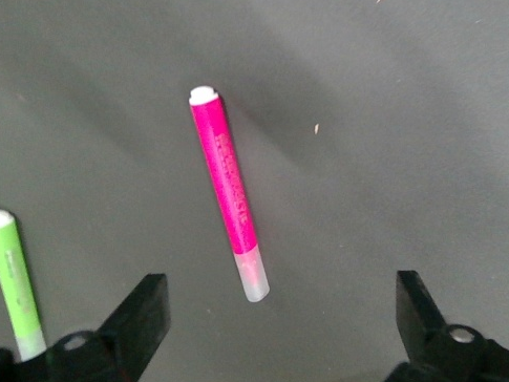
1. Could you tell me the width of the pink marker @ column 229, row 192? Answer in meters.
around 0.016 m
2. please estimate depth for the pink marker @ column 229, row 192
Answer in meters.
around 0.226 m
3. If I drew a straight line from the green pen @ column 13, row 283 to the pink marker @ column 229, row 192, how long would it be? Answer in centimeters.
around 17.5 cm
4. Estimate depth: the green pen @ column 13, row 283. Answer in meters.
around 0.272 m
